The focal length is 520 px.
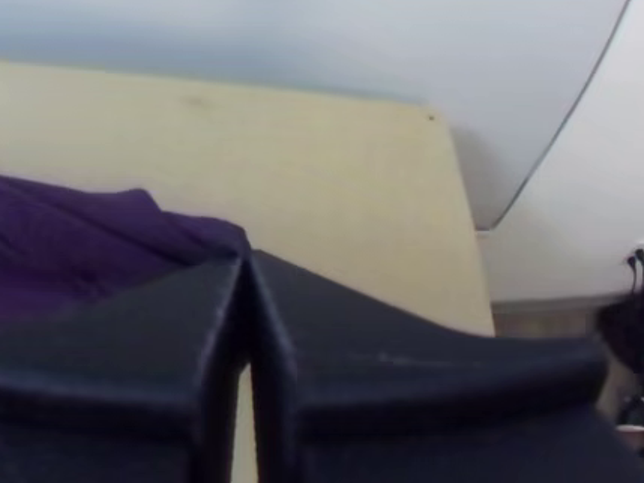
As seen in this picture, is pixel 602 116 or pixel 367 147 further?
pixel 602 116

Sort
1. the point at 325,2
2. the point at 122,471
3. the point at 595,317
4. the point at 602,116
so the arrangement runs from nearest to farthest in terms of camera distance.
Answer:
the point at 122,471 < the point at 325,2 < the point at 602,116 < the point at 595,317

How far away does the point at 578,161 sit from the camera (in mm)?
886

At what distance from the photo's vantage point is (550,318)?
1.474 meters

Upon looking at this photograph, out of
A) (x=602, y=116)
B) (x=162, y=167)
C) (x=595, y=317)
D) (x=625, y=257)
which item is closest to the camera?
(x=162, y=167)

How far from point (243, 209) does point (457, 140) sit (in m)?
0.444

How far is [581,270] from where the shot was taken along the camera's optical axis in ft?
4.203

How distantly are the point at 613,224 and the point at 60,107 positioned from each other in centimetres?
115.7

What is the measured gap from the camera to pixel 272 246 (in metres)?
0.488

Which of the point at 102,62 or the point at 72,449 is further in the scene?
the point at 102,62

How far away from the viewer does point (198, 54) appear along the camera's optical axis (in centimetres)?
62.7

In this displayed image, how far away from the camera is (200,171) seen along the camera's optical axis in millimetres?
518

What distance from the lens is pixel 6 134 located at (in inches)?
19.25

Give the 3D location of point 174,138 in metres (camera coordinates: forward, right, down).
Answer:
(0.535, -0.159, -0.109)

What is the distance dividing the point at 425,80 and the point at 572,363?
703 millimetres

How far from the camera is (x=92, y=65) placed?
623 mm

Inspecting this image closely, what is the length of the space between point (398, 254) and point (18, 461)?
1.590ft

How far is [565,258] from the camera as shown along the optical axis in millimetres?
1202

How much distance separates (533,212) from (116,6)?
864mm

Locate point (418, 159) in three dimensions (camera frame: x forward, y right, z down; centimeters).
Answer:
(58.6, 11.2, -9.1)

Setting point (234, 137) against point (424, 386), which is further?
point (234, 137)

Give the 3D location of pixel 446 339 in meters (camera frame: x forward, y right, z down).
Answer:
(0.057, 0.014, 0.012)

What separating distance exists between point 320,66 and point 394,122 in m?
0.136
